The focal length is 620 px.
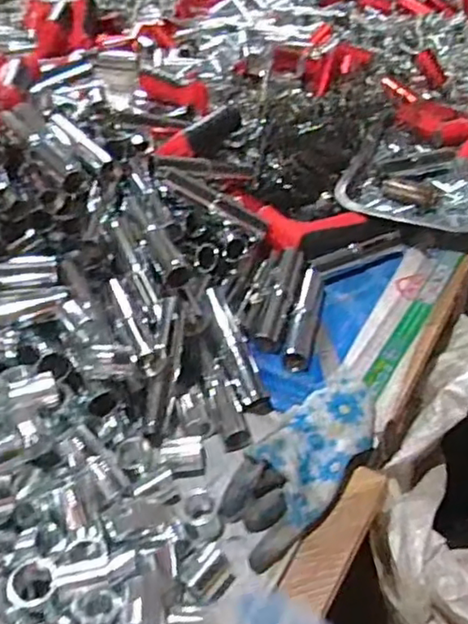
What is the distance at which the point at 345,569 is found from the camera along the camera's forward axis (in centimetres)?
46.9

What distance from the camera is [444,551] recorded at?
53.6 centimetres

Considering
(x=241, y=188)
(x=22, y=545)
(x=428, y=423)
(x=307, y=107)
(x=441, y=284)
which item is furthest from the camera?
(x=307, y=107)

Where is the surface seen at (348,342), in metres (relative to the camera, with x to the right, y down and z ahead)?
(0.121, 0.032, 0.631)

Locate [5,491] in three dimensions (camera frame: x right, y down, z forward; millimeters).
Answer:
(-159, 127, 453)

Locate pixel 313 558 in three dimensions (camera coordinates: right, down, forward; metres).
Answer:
(0.065, 0.198, 0.487)

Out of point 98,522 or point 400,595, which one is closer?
point 98,522

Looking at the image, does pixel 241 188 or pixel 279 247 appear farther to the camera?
pixel 241 188

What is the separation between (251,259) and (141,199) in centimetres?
13.5

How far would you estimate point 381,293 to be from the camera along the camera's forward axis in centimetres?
68.3

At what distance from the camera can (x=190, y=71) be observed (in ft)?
3.319

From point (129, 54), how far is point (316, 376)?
0.773 meters

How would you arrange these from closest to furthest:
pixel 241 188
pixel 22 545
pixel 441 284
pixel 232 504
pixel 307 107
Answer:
pixel 22 545
pixel 232 504
pixel 441 284
pixel 241 188
pixel 307 107

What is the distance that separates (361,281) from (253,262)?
0.126 metres

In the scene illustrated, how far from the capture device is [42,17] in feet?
3.688

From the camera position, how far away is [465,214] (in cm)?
74.1

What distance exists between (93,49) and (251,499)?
2.966 feet

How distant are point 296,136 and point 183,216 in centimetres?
22.4

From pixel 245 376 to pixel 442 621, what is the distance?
0.283 m

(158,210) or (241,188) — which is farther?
(241,188)

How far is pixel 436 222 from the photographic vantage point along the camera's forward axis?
740 millimetres

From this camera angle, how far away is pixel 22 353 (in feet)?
1.852

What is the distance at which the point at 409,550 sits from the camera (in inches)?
21.24
